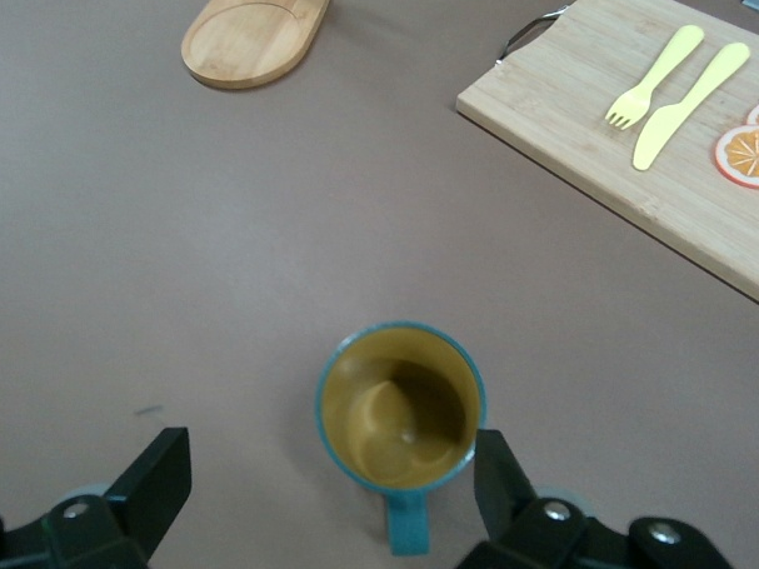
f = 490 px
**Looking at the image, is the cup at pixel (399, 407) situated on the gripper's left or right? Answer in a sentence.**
In this image, the cup at pixel (399, 407) sits on the gripper's right.

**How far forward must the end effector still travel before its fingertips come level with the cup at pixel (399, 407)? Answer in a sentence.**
To be level with the cup at pixel (399, 407), the gripper must still advance 153 mm.

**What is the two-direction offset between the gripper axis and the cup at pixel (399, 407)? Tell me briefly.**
The gripper should go 34 mm right and 39 mm down.

